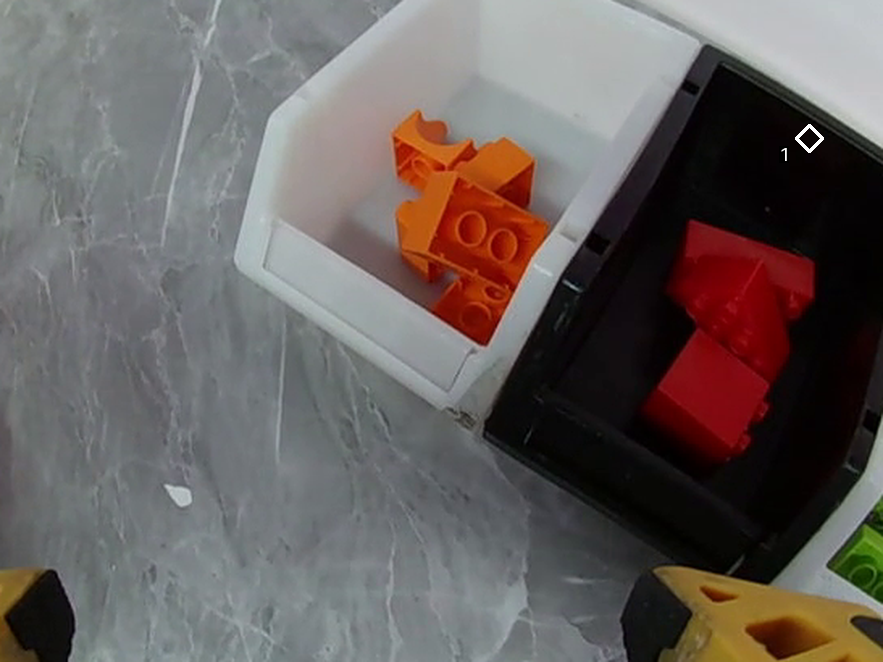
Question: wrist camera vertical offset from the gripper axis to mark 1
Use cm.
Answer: up: 3.4

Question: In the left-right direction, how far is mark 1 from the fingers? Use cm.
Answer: right: 19.3

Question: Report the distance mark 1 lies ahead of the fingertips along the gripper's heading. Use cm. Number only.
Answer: 16.9

